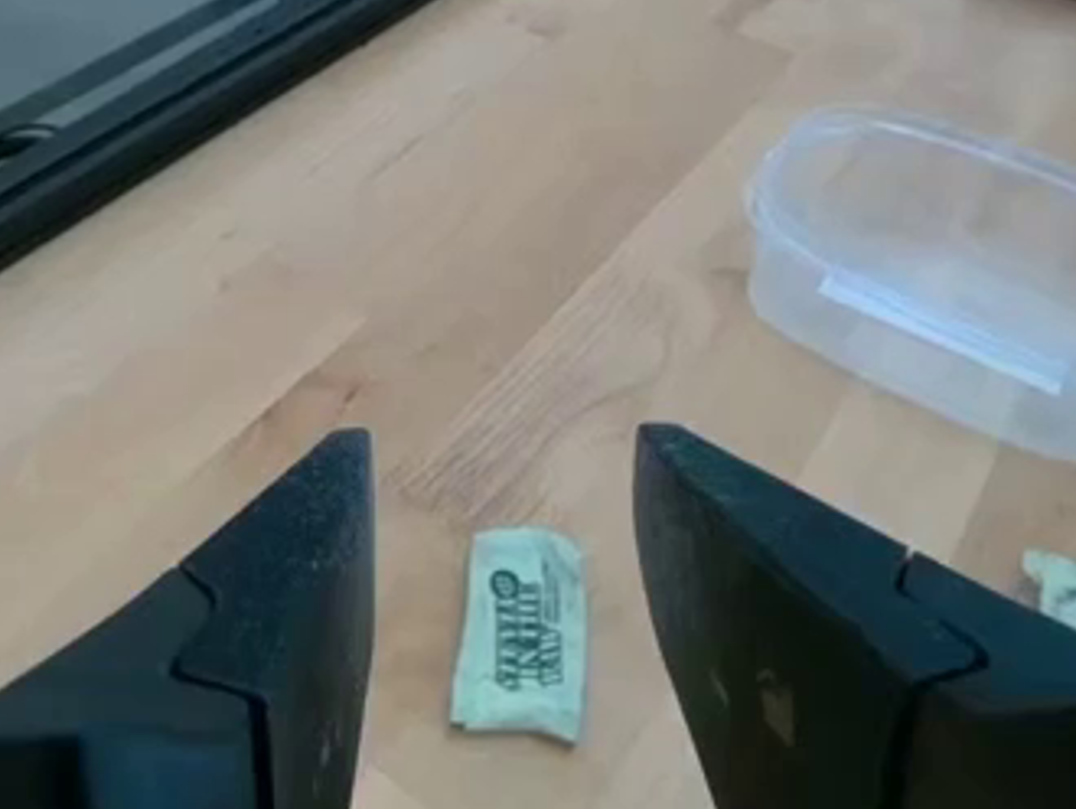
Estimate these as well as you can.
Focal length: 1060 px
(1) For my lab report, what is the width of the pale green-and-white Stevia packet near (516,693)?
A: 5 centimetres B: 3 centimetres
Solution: B
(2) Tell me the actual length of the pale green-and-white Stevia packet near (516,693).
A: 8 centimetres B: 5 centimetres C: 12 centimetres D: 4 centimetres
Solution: B
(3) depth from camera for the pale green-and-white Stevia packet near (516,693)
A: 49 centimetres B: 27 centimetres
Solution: B
